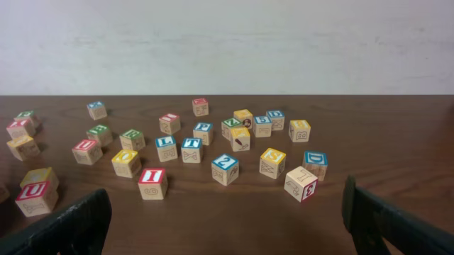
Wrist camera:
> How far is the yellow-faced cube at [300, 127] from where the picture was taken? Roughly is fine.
0.42 m
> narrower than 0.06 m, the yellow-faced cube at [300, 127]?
yep
